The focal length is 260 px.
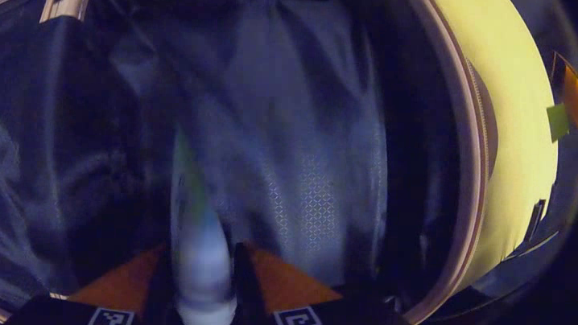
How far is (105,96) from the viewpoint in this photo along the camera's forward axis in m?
0.123

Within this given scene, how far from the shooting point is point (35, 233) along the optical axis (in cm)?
8.6

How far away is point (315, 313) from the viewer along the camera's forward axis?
0.272 ft

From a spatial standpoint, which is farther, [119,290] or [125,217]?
[125,217]

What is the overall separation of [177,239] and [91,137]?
8.2 centimetres

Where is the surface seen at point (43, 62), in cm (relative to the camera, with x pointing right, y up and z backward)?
(-13.1, 6.2, -8.2)

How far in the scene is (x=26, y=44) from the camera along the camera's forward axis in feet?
0.260

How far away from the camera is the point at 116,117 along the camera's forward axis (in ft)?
0.436

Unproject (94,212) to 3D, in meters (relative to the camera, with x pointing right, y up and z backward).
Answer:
(-0.105, -0.037, -0.112)

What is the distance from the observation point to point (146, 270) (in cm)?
10.6

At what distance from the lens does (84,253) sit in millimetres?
100

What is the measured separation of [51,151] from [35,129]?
20 millimetres

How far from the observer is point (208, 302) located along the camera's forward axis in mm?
104

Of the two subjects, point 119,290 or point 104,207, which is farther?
point 104,207

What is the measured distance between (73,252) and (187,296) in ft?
0.218

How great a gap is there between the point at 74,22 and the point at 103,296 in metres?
0.172

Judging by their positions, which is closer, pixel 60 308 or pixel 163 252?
pixel 60 308
